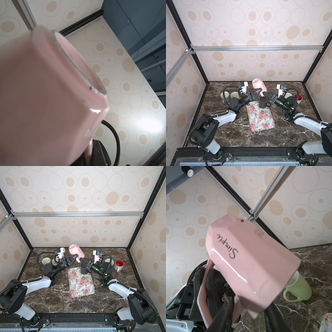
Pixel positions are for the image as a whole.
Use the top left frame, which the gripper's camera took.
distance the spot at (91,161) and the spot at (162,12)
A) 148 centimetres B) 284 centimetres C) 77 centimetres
B
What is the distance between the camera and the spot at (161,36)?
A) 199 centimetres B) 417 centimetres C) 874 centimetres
A
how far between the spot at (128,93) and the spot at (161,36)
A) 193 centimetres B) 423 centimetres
A
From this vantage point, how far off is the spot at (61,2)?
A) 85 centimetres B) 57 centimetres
B
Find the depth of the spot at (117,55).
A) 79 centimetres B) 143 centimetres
A
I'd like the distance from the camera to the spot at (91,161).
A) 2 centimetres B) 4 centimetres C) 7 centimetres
C
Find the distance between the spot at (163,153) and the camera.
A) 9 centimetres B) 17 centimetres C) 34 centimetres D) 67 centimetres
D
